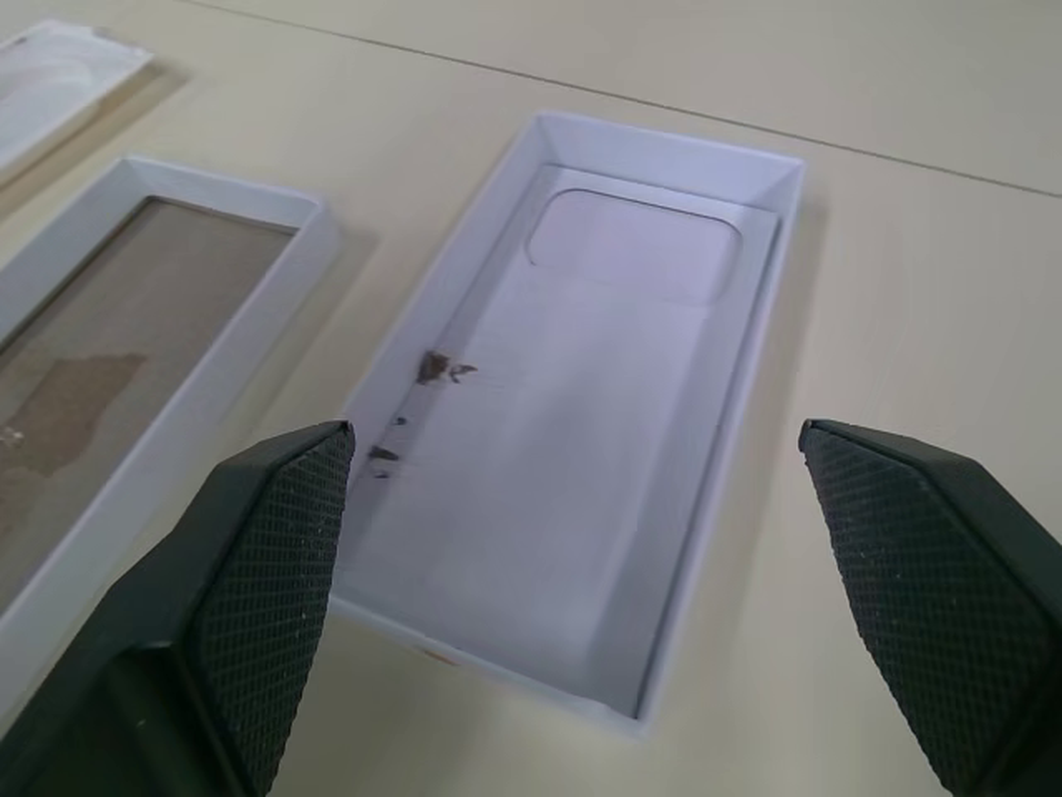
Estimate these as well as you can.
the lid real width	11 cm.
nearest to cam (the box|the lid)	The lid.
